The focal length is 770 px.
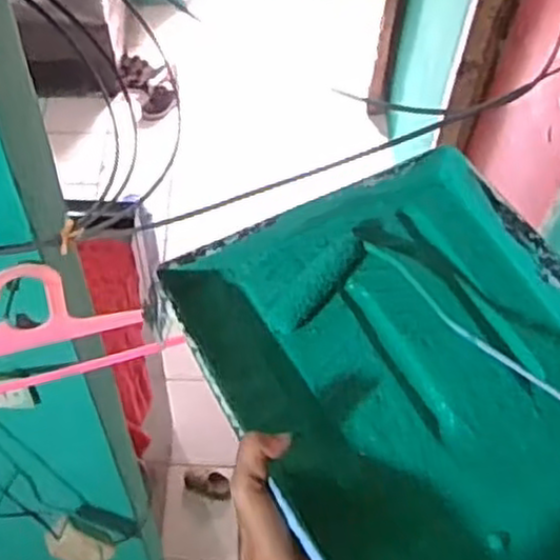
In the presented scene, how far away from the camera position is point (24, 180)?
648 mm

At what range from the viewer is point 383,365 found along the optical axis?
2.006ft

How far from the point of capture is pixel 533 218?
2196 mm

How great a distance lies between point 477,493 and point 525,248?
0.203 meters

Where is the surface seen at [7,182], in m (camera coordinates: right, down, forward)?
(-0.230, -0.082, 0.622)

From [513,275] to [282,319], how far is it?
19.9cm

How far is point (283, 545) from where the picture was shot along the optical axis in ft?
1.628

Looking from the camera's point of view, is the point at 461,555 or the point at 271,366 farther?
the point at 271,366

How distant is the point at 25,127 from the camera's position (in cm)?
65.0

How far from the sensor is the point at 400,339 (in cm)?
62.6

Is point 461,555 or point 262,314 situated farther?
point 262,314

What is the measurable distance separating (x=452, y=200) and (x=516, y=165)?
5.148 ft

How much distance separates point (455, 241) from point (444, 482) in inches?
8.26

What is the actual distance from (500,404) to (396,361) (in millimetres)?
83

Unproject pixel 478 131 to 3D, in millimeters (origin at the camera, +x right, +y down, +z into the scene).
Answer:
(547, -418, 2240)

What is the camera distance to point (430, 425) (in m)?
0.592

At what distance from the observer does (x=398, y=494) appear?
573 millimetres

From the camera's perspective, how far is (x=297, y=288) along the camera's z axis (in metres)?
0.631

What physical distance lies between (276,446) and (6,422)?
0.674m

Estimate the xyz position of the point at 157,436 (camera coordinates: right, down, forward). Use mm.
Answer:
(-351, 442, 2129)
